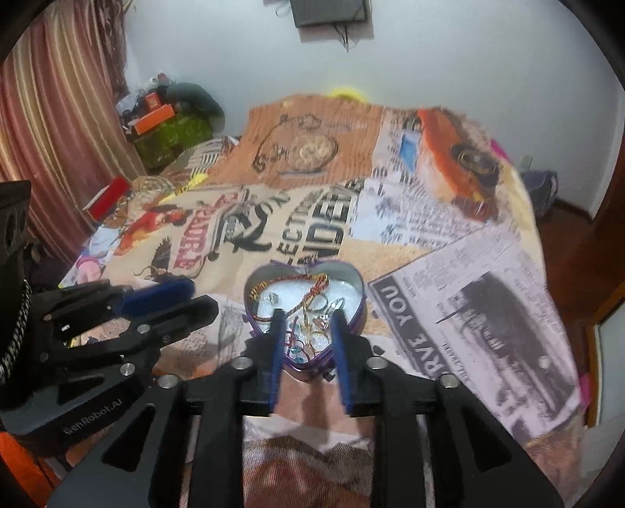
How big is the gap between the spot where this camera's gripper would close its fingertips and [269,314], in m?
0.07

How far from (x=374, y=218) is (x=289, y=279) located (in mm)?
128

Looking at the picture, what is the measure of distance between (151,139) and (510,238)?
5.873 ft

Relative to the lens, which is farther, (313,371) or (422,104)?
(422,104)

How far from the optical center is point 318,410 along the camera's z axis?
15.0cm

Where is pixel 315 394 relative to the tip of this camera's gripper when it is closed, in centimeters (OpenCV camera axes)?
(0.7, 6.5, 3.1)

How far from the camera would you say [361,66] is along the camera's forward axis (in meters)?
0.98

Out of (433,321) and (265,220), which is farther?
(265,220)

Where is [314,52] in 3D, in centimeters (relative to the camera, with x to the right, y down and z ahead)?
(5.4, -115.2, 98.0)

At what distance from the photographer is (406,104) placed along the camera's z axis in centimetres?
106.4

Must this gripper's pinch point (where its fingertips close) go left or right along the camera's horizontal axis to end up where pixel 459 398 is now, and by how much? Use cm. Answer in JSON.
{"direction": "right", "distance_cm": 4.8}

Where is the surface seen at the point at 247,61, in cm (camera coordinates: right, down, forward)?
(-36.0, -123.5, 110.3)

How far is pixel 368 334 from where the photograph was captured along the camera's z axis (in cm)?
18.8

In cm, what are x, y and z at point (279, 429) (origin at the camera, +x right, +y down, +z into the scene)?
(-1.7, 12.1, 13.9)

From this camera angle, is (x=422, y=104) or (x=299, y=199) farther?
(x=422, y=104)

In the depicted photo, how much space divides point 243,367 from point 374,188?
38.4cm

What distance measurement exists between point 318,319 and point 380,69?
54.12 inches

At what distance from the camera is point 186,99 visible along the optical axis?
118.7 cm

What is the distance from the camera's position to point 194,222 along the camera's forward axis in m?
0.34

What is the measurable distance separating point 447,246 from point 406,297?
87mm

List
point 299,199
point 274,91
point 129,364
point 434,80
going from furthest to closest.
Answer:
1. point 274,91
2. point 434,80
3. point 299,199
4. point 129,364

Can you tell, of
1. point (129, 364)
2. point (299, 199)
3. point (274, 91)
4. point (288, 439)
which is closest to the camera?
point (129, 364)

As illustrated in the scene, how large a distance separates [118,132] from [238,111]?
94.1 cm

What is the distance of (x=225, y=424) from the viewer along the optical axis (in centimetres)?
5.1

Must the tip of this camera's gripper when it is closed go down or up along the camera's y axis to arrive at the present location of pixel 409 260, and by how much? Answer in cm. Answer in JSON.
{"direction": "up", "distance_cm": 3.5}

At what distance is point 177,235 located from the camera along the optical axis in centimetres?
32.2

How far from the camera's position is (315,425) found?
0.14m
